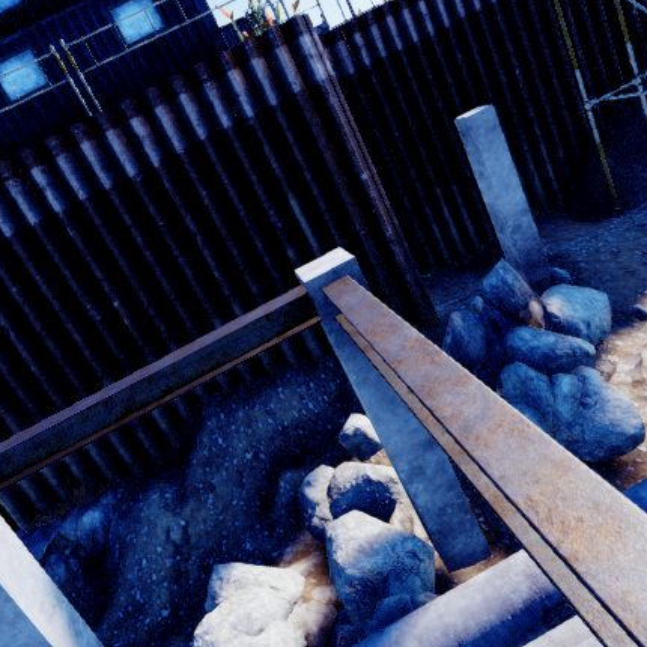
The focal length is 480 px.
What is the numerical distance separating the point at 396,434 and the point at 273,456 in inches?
175

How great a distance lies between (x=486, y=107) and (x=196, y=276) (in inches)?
277

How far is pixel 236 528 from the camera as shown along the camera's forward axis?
29.2 ft

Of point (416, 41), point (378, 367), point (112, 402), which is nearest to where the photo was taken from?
point (378, 367)

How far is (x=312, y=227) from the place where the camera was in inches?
381

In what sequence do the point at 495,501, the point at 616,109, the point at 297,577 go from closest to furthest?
the point at 495,501 < the point at 297,577 < the point at 616,109

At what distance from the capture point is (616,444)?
23.3ft

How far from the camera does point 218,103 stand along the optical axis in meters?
8.42

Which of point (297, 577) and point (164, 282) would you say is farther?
point (164, 282)

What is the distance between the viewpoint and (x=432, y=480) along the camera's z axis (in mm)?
6250

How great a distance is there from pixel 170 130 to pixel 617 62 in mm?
13691

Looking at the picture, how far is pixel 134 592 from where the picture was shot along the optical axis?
27.5ft

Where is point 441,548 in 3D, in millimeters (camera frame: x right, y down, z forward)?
(1449, 2758, 6611)

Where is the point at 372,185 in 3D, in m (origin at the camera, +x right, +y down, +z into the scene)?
(0.98, -2.86, 9.67)

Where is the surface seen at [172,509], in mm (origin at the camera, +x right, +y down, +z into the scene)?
(-2830, 3363, 9237)

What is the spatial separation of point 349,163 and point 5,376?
796 centimetres

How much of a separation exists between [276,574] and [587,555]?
6439 mm

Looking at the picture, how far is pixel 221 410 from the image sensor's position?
400 inches

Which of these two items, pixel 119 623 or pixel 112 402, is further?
pixel 119 623

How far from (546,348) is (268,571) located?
545 centimetres

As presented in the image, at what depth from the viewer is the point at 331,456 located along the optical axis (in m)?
9.21

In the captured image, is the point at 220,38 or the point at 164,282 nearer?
the point at 164,282

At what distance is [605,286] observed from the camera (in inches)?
423
